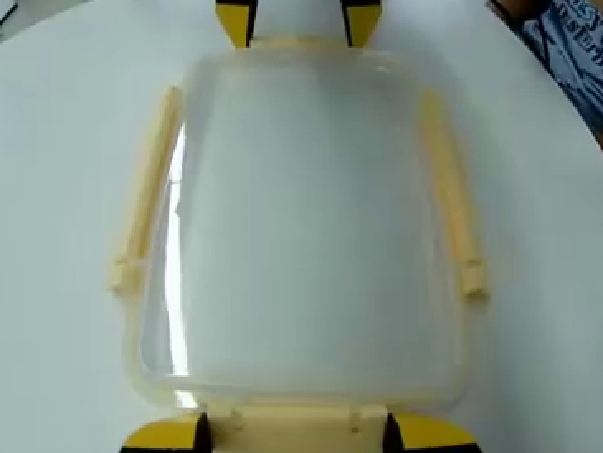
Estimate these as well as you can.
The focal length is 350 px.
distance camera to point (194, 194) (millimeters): 160
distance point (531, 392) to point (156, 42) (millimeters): 324
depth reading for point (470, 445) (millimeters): 73
